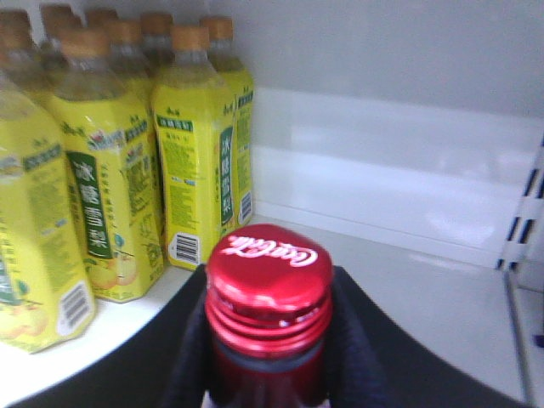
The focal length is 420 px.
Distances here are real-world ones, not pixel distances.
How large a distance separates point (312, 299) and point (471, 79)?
0.364m

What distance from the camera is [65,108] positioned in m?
0.294

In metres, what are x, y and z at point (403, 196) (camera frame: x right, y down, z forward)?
(0.136, 0.007, 0.435)

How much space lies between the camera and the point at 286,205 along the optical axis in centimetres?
48.5

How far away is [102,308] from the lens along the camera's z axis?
359 mm

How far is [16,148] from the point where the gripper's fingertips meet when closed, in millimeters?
206

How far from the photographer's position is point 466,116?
0.387 meters

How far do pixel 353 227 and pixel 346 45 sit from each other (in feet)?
0.627

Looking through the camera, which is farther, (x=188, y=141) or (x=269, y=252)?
(x=188, y=141)

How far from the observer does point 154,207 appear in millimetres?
378

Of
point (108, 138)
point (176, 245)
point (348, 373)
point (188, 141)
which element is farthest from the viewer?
point (176, 245)

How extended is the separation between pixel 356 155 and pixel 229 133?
0.471 ft

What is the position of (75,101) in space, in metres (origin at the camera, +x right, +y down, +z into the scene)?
(-0.138, -0.062, 0.296)

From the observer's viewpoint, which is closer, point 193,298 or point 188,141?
point 193,298

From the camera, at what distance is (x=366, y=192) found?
44.7 centimetres

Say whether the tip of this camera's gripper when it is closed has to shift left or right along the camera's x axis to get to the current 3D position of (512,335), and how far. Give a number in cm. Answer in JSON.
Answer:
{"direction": "right", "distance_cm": 20.4}

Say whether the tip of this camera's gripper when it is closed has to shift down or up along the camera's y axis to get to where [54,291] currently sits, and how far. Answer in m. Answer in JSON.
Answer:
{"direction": "down", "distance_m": 0.041}

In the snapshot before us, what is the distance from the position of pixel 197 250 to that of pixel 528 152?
1.018ft

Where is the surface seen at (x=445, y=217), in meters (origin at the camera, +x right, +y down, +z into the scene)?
(0.176, 0.027, 0.428)

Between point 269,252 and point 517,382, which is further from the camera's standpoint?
point 517,382

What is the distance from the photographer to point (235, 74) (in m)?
0.404

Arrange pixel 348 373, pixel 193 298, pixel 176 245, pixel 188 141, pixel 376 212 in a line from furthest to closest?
pixel 376 212, pixel 176 245, pixel 188 141, pixel 193 298, pixel 348 373

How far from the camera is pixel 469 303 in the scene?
0.392m

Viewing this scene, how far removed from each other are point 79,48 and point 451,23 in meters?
0.302

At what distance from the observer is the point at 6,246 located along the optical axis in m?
0.262

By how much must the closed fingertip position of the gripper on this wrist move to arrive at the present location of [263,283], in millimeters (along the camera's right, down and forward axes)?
(-2, -13, -45)

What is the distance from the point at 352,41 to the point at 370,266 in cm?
22.3
